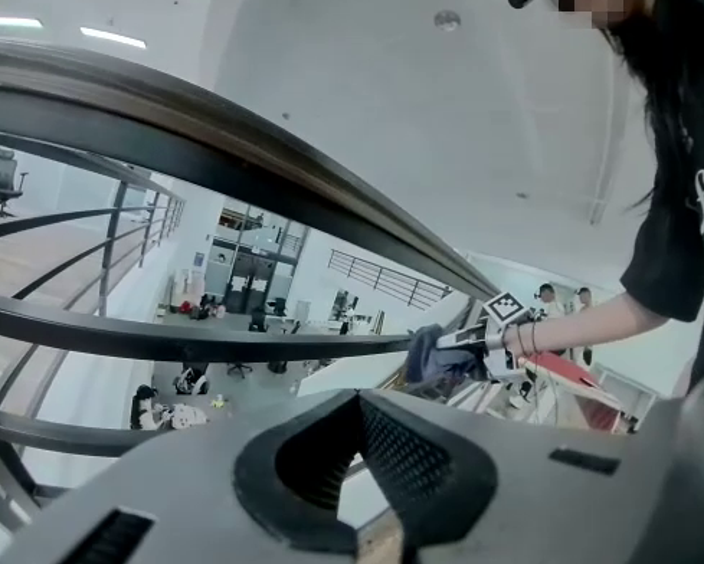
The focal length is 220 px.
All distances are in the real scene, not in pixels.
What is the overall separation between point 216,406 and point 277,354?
3970 mm

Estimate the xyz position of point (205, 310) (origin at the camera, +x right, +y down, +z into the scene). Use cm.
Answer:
(-530.9, 101.8, 700.1)

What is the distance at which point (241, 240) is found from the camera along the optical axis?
7.571 metres

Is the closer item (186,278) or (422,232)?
(422,232)

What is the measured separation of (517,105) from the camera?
195.9 centimetres

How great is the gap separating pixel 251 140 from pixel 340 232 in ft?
0.503

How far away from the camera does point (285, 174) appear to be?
0.668ft

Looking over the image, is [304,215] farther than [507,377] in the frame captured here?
No

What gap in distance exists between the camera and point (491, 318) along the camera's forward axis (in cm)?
37.6

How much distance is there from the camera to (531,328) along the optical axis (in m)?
0.327

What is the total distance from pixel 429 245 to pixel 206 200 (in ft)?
26.651

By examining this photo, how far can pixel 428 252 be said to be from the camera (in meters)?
0.418

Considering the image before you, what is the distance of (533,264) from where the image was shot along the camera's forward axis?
488.9cm

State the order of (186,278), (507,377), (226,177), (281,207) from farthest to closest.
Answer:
(186,278) > (507,377) > (281,207) > (226,177)

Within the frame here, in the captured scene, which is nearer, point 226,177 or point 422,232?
point 226,177

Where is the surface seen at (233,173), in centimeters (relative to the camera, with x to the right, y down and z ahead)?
(-11.1, -10.2, 17.8)

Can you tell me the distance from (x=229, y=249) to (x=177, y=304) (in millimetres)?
2685

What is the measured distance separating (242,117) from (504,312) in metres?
0.488

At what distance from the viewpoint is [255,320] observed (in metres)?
6.775

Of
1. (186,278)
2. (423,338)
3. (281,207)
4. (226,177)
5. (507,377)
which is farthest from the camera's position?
(186,278)

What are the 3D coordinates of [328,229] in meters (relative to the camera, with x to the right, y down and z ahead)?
(-0.030, -0.068, 0.274)

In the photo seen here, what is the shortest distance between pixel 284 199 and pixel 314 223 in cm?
5.0

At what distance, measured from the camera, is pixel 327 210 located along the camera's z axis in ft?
0.835
